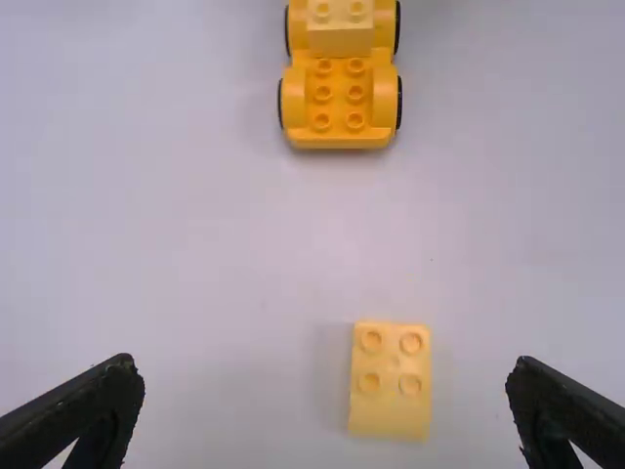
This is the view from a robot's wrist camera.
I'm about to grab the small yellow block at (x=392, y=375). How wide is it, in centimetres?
Maybe 3.1 cm.

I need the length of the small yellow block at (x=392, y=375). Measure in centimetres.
I make the small yellow block at (x=392, y=375) about 4.5 cm.

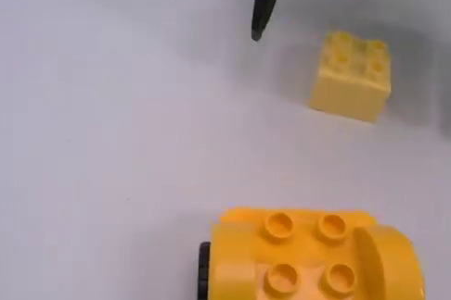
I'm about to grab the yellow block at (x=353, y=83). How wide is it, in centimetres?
Maybe 3.2 cm.

